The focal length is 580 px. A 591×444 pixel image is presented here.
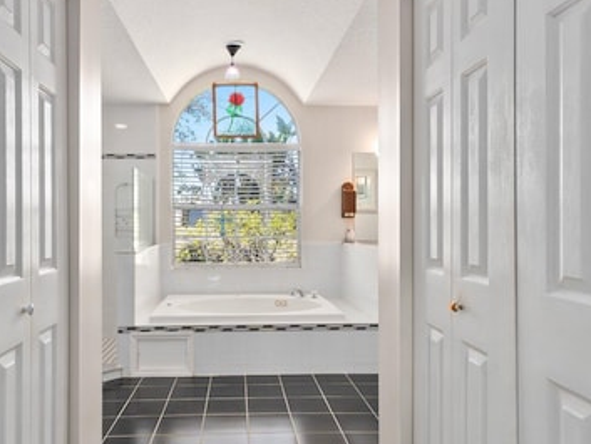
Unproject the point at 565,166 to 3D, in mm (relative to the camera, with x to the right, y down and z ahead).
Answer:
(539, -112, 1212)

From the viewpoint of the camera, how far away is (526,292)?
1.38 m

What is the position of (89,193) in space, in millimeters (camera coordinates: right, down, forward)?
(-808, -111, 2198)

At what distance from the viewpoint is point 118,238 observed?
454cm

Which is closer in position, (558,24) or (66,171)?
(558,24)

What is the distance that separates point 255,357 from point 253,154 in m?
2.34

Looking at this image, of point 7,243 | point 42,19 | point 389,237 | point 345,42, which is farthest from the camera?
point 345,42

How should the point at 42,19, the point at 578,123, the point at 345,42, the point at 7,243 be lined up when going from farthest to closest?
the point at 345,42 > the point at 42,19 > the point at 7,243 > the point at 578,123

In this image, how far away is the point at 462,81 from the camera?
172 centimetres

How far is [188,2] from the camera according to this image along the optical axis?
3800 millimetres

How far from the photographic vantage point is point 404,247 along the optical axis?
2.14 m

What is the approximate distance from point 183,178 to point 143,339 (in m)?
2.05

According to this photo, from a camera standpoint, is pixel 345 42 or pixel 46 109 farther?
pixel 345 42

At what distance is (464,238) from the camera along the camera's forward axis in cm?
173

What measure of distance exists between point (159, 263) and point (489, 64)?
14.9 ft

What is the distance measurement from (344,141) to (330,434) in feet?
11.4

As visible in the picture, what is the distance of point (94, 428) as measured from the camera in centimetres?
231

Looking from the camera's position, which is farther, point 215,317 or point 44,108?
point 215,317

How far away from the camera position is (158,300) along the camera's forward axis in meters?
5.42

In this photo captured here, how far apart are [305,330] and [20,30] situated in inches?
127

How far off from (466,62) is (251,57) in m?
3.90

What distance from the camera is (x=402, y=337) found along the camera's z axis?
7.06 feet

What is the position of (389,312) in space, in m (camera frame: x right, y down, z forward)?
(0.36, 0.36, 2.32)
